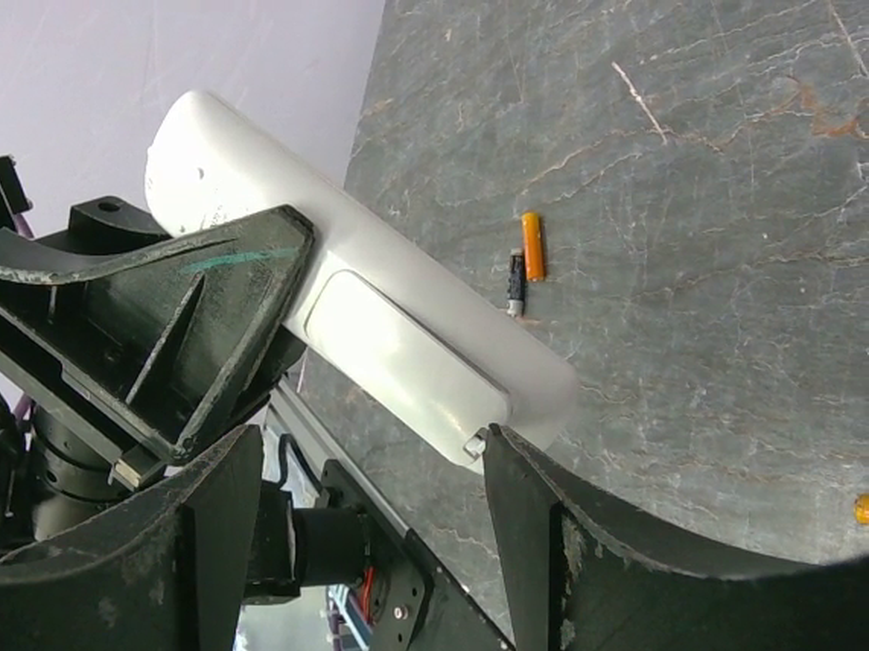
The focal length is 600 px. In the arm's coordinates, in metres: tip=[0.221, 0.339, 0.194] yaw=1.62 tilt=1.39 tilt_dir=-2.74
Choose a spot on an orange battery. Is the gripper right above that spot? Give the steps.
Orange battery: at (536, 266)
Where the gripper would land: (443, 445)
Error right in the image ≈ -0.107 m, ignoring height (the point only appears right of the landing spot because of the viewpoint)
Error up in the image ≈ 0.134 m
Image right, in the arm's axes = (cos(yaw), sin(yaw)) = (cos(1.62), sin(1.62)) = (-0.049, 0.999)
Image up, in the arm's axes = (-sin(yaw), cos(yaw)) = (-0.999, -0.049)
Move = error right * image right + error up * image up = -0.107 * (-0.049, 0.999) + 0.134 * (-0.999, -0.049) = (-0.129, -0.113) m
New position = tip + move = (0.221, 0.339) + (-0.129, -0.113) = (0.092, 0.226) m
Distance to move = sqrt((-0.129)^2 + (-0.113)^2) = 0.171 m
Lined up (within 0.02 m)? 0.171 >= 0.02, so no
